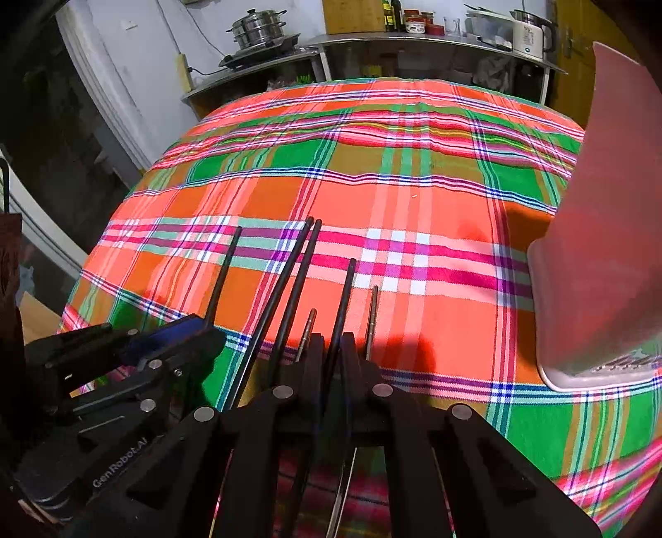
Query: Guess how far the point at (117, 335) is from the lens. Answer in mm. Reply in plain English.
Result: Relative to the camera, the point at (117, 335) sits at a depth of 111 millimetres.
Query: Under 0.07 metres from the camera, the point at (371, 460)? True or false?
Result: false
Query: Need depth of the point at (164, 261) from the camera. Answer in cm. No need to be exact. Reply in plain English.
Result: From the viewpoint of this photo, the point at (164, 261) is 18 centimetres away.
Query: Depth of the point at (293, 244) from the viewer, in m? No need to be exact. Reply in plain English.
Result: The depth of the point at (293, 244) is 0.16 metres.
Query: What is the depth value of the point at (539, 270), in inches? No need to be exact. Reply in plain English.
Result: Along the camera's viewing axis, the point at (539, 270) is 4 inches out.
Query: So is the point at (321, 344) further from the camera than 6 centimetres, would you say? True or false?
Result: true
